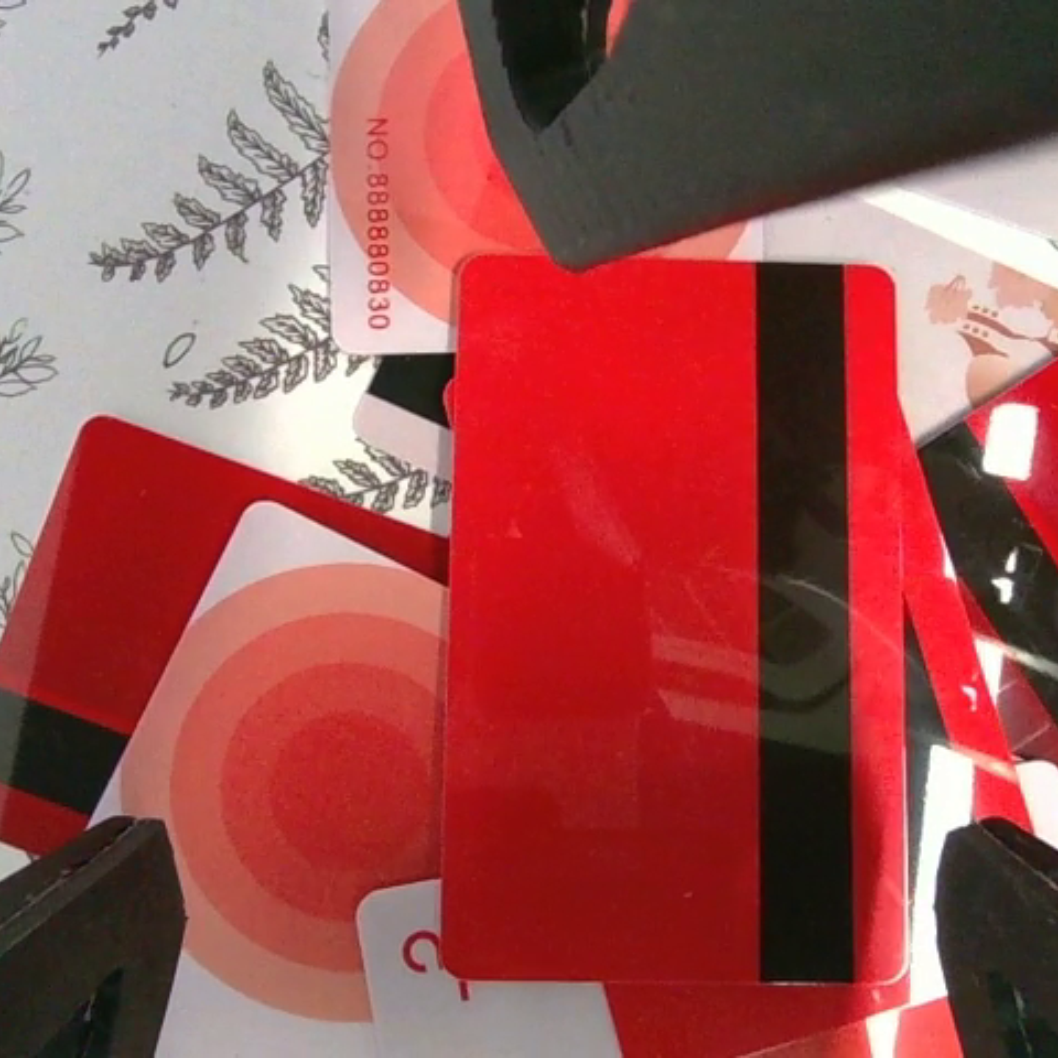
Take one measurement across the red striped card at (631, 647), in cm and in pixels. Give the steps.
Actual span ≈ 5.4 cm
Edges: (449, 645), (901, 652)
Span in the image = √((901 − 449)² + (652 − 645)²) = 452 px
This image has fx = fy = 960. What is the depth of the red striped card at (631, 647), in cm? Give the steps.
Depth = focal length × actual span / span in the image = 960 × 5.4 / 452 = 11.5 cm
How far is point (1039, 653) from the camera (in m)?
0.117
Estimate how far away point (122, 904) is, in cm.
8.3
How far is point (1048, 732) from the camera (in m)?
0.116
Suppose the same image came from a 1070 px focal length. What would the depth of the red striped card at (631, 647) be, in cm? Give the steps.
Depth = focal length × actual span / span in the image = 1070 × 5.4 / 452 = 12.8 cm
